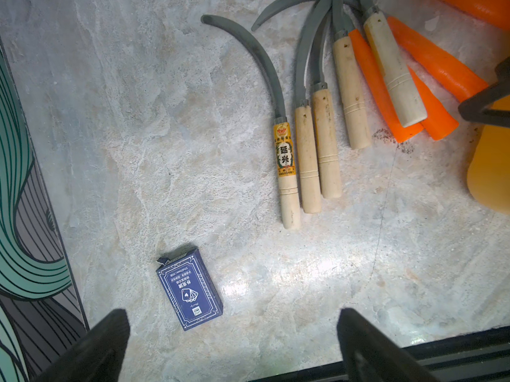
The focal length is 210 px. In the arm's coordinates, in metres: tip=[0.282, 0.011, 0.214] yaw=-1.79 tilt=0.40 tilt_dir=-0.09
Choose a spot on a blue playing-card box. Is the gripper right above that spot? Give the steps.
Blue playing-card box: at (190, 290)
Where the gripper would land: (240, 221)
Error right in the picture ≈ -0.067 m
Error up in the picture ≈ -0.087 m
Picture right, in the arm's axes = (cos(yaw), sin(yaw)) = (cos(-1.79), sin(-1.79)) = (-0.217, -0.976)
Picture up, in the arm's axes = (-sin(yaw), cos(yaw)) = (0.976, -0.217)
Move = error right × picture right + error up × picture up = -0.067 × (-0.217, -0.976) + (-0.087) × (0.976, -0.217) = (-0.070, 0.084) m
Target = tip + move = (0.282, 0.011) + (-0.070, 0.084) = (0.212, 0.095) m
Length of the move = √((-0.070)² + 0.084²) = 0.109 m
Lined up (within 0.02 m)? 0.109 ≥ 0.02, so no
